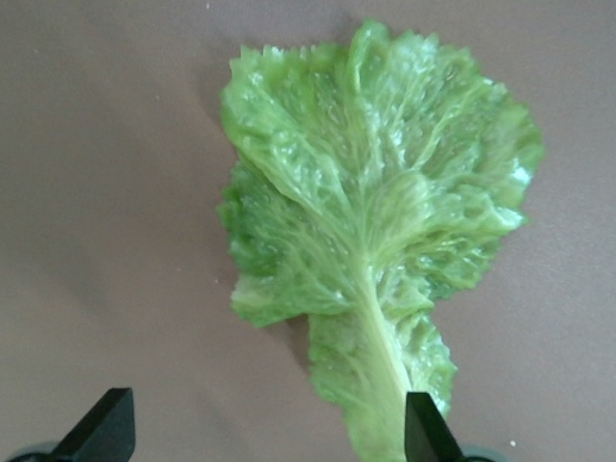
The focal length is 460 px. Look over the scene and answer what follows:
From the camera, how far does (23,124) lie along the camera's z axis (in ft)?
0.598

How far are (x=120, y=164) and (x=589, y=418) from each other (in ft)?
0.730

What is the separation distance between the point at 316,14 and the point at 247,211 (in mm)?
76

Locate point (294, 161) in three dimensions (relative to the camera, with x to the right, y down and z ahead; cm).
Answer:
(-0.4, -2.3, 15.5)

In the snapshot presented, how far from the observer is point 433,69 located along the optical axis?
0.160 metres

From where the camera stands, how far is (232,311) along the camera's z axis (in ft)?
0.639

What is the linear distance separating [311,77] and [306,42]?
0.016 meters

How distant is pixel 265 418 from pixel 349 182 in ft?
0.379

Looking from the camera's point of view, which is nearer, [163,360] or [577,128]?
[577,128]

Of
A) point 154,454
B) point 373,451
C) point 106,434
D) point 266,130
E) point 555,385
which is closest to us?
point 106,434

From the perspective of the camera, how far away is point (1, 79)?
179mm

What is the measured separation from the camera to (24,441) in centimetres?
21.8

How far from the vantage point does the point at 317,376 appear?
180 mm

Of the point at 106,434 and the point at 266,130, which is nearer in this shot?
the point at 106,434

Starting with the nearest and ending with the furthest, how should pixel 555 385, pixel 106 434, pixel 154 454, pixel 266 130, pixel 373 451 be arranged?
pixel 106 434
pixel 266 130
pixel 373 451
pixel 555 385
pixel 154 454

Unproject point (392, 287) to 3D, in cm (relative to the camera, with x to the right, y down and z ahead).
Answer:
(3.1, 2.1, 16.9)

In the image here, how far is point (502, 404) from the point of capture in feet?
0.644

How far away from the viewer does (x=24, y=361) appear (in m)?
0.207

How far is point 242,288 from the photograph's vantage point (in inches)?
7.22

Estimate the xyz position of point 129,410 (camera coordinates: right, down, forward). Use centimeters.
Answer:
(-5.7, 5.7, 14.5)

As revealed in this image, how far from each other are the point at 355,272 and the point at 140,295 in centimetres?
9.5

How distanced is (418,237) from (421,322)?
0.038m

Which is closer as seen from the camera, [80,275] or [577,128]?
[577,128]
